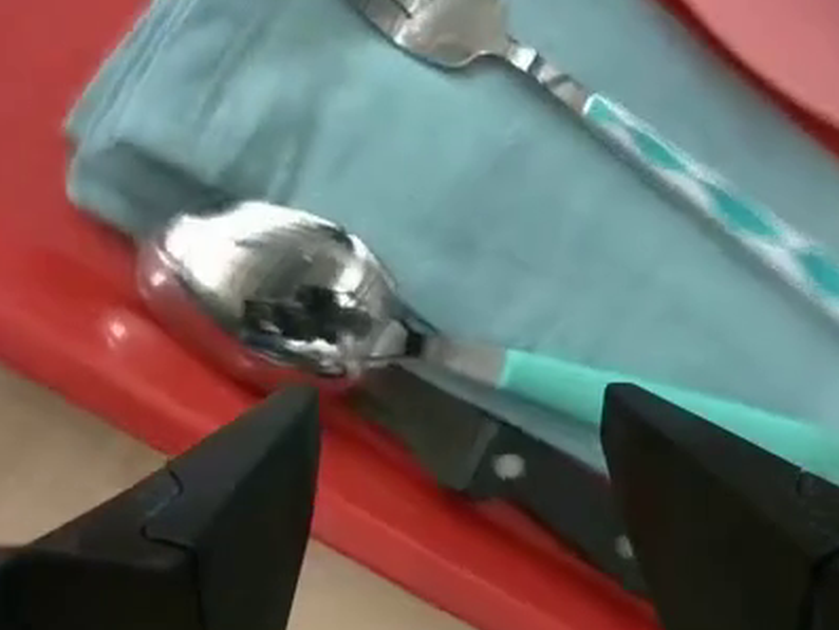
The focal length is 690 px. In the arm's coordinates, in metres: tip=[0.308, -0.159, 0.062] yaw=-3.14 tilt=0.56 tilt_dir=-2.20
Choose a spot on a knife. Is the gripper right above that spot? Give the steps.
Knife: at (468, 442)
Spot straight below the gripper: (369, 402)
Offset right in the image ~ 0.024 m
Offset up in the image ~ -0.010 m
Image right, in the arm's axes = (cos(yaw), sin(yaw)) = (cos(-3.14), sin(-3.14)) = (-1.000, -0.002)
Image up, in the arm's axes = (-sin(yaw), cos(yaw)) = (0.002, -1.000)
Move = offset right * image right + offset up * image up = 0.024 * (-1.000, -0.002) + (-0.010) * (0.002, -1.000) = (-0.024, 0.010) m
Target = tip + move = (0.308, -0.159) + (-0.024, 0.010) = (0.284, -0.149) m
Length of the move = sqrt((-0.024)**2 + 0.010**2) = 0.026 m
Lined up (within 0.02 m)? 0.026 >= 0.02, so no
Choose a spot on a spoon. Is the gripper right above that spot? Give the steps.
Spoon: at (282, 301)
Spot straight below the gripper: (369, 402)
Offset right in the image ~ -0.022 m
Offset up in the image ~ 0.023 m
Image right, in the arm's axes = (cos(yaw), sin(yaw)) = (cos(-3.14), sin(-3.14)) = (-1.000, -0.002)
Image up, in the arm's axes = (-sin(yaw), cos(yaw)) = (0.002, -1.000)
Move = offset right * image right + offset up * image up = -0.022 * (-1.000, -0.002) + 0.023 * (0.002, -1.000) = (0.022, -0.023) m
Target = tip + move = (0.308, -0.159) + (0.022, -0.023) = (0.330, -0.182) m
Length of the move = sqrt(0.022**2 + (-0.023)**2) = 0.032 m
Lined up (within 0.02 m)? 0.032 >= 0.02, so no
